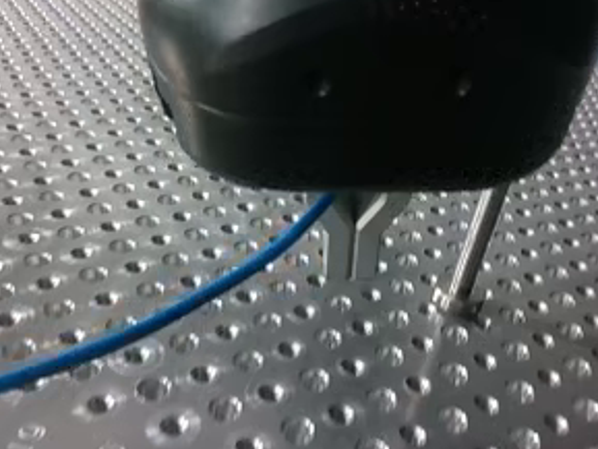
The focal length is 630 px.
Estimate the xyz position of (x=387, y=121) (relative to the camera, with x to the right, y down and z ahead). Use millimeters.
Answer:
(12, -14, 82)

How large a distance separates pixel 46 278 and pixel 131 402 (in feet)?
0.205

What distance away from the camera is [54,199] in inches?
9.88

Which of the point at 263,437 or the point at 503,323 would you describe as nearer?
the point at 263,437

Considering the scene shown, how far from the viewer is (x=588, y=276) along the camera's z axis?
25.7 cm

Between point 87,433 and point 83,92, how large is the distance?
24.5 cm

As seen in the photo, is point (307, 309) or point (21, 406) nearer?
point (21, 406)

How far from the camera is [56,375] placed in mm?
168

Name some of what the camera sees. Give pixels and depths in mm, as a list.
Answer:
- thin post (479,243): 210 mm

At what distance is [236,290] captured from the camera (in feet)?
0.695

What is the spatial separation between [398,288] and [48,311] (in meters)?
0.120

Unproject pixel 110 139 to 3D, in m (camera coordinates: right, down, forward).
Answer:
(-0.090, -0.041, 0.303)

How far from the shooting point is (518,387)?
0.191m

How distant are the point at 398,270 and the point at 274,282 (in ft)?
0.166

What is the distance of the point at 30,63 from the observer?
0.381 m

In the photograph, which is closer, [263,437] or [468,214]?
[263,437]

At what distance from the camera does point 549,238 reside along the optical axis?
28.0 centimetres

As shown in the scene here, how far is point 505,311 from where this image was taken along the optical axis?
227mm
